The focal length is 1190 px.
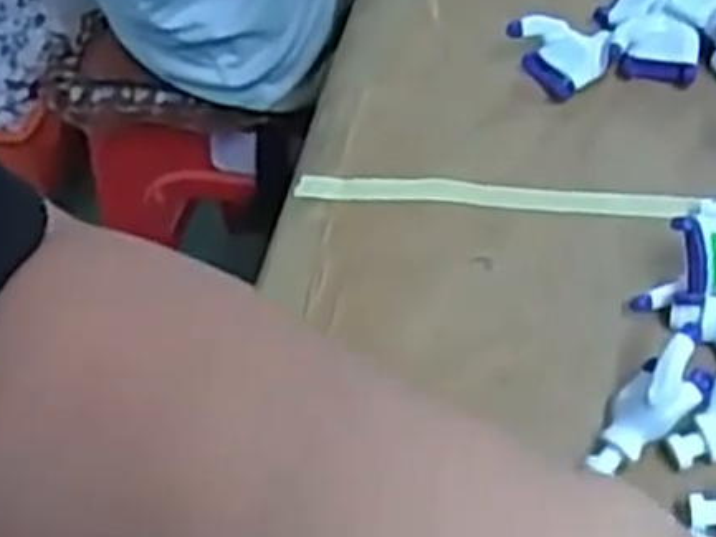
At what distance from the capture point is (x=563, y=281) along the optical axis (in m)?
0.370

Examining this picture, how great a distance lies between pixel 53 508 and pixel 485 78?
23.7 centimetres

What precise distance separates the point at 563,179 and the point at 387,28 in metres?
0.107

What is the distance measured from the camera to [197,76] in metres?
0.804

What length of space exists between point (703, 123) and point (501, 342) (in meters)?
0.117

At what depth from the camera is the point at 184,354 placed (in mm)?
291

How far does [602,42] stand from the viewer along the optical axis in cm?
42.3

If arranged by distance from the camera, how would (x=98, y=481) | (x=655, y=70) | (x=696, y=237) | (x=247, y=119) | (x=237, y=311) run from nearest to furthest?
(x=98, y=481) → (x=237, y=311) → (x=696, y=237) → (x=655, y=70) → (x=247, y=119)

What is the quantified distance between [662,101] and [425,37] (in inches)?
3.80

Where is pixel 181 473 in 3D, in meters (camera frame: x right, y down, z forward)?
(-0.037, 0.044, 0.266)

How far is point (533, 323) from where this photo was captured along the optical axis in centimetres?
36.2

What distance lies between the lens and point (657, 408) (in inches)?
12.41

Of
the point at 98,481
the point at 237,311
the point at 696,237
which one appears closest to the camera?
the point at 98,481

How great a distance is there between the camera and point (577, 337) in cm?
35.7

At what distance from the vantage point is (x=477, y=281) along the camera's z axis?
37.4 cm

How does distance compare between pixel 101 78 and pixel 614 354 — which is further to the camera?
pixel 101 78

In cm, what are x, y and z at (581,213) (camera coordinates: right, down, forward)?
(7.4, -1.8, 38.8)

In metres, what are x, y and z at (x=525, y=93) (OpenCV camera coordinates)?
(0.061, -0.064, 0.428)

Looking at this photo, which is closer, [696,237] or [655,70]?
[696,237]

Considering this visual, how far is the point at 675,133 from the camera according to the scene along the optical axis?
0.407 meters

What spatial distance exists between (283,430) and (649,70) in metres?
0.225

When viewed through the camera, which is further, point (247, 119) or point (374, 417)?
point (247, 119)

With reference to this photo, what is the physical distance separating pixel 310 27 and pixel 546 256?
16.51 inches
